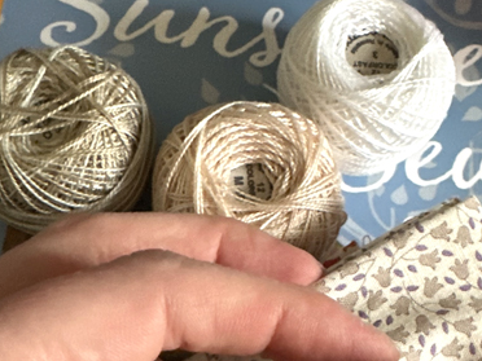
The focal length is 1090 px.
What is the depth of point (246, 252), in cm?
24.6
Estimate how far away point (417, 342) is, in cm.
23.9
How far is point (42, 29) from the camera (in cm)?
31.6
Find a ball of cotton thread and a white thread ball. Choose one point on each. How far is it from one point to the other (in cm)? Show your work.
Ball of cotton thread: at (254, 172), depth ≈ 27.8 cm
White thread ball: at (368, 76), depth ≈ 28.7 cm
Gap in the image plane ≈ 3.9 cm
Depth gap = 28.7 − 27.8 = 0.9 cm
Straight-line distance = √(gap in the image plane² + depth gap²) = √(3.9² + 0.9²) = 4.0 cm
